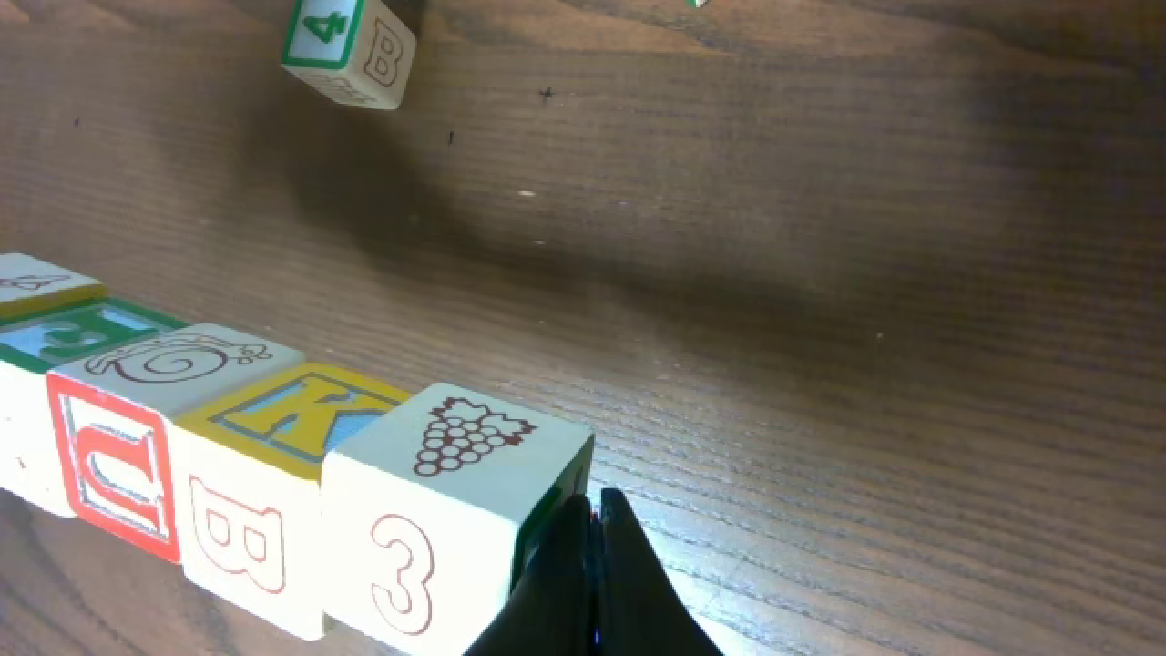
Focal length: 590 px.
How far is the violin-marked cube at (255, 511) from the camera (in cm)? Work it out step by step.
Physical size: about 4.3 cm
Endpoints: (224, 599), (307, 365)
Size in pixels = sqrt((307 - 224)^2 + (599 - 365)^2) = 248 px
Depth = focal length * physical size / size in pixels = 590 * 4.3 / 248 = 10.2 cm
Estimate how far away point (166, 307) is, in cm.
24.1
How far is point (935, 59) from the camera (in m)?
0.165
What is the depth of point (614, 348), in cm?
18.4
